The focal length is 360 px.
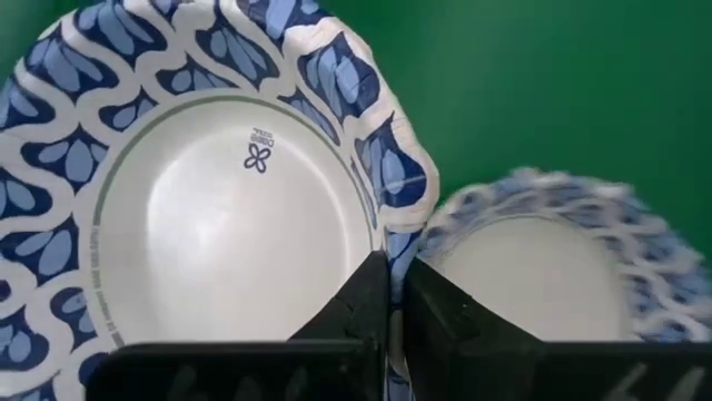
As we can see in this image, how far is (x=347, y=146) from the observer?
112mm

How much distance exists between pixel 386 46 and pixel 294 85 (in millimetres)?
141

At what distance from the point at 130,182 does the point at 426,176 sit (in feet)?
0.404

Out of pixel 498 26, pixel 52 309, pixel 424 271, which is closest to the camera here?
pixel 424 271

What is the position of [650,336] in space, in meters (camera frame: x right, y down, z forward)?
(0.180, 0.082, 0.221)

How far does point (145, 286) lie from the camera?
0.149m

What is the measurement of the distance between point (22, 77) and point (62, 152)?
0.026 meters

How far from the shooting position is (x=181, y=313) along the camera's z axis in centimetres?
14.8

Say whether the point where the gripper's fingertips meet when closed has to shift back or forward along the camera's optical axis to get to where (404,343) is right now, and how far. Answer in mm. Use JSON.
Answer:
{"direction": "back", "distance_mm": 21}

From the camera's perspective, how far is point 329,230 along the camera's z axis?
13.7 cm

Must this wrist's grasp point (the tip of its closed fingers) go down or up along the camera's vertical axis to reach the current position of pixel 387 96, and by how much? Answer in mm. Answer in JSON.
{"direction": "up", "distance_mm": 45}

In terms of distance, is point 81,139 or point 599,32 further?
point 599,32

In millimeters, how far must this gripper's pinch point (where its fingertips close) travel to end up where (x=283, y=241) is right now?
51

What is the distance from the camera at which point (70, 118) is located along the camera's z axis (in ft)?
0.409

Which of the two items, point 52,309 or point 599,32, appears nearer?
point 52,309

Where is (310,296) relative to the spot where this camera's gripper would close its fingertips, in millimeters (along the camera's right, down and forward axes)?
(-29, 17, 30)

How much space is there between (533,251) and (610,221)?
0.156 ft

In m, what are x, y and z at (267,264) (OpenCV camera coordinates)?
(-0.036, 0.024, 0.143)

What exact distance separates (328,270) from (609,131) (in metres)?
0.216

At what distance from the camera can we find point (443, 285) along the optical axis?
81 millimetres

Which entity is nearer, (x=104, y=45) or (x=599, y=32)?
(x=104, y=45)

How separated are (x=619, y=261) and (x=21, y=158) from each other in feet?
0.979

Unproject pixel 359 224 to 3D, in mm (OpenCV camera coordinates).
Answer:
(0, 7, 132)

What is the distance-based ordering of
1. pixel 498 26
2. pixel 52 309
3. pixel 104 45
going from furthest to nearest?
pixel 498 26 > pixel 52 309 > pixel 104 45

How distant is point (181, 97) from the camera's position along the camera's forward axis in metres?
0.131

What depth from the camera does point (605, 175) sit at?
238mm

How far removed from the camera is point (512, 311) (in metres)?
0.242
